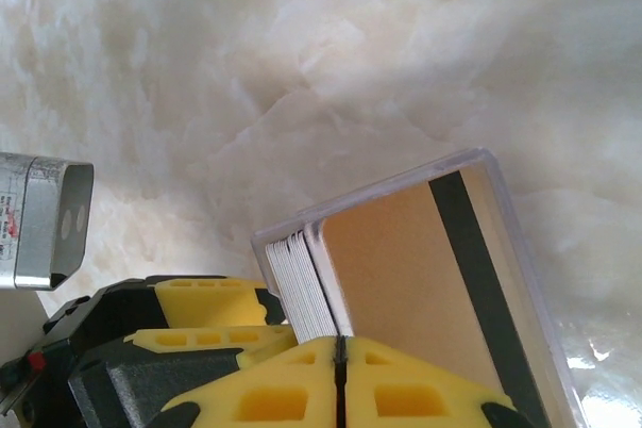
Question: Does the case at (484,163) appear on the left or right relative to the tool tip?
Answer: Right.

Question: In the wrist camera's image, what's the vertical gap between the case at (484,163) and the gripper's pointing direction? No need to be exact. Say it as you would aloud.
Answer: Nineteen millimetres up.

